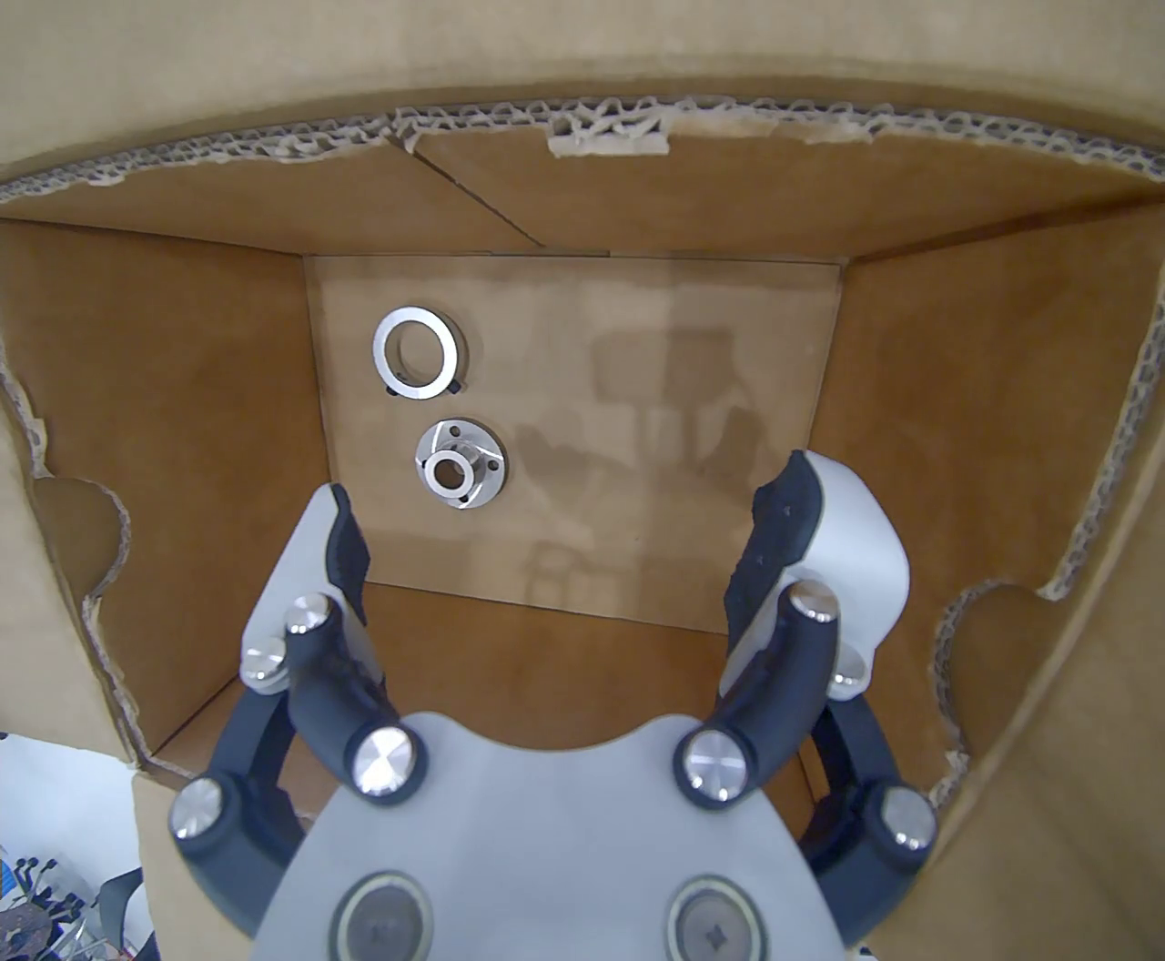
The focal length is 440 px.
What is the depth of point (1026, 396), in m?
0.10
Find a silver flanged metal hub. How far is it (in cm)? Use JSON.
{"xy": [482, 455], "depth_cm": 25.5}
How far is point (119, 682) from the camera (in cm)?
16.5
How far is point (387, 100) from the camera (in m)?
0.07
